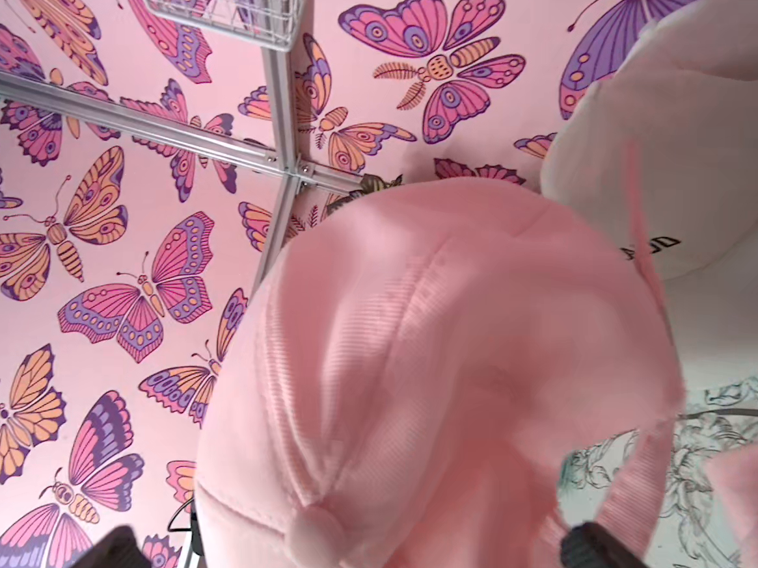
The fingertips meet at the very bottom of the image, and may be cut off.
How far is the fingertip position from the white cap at (738, 83)? [centimetres] Round it. Spell it out. -> Twenty-seven centimetres.
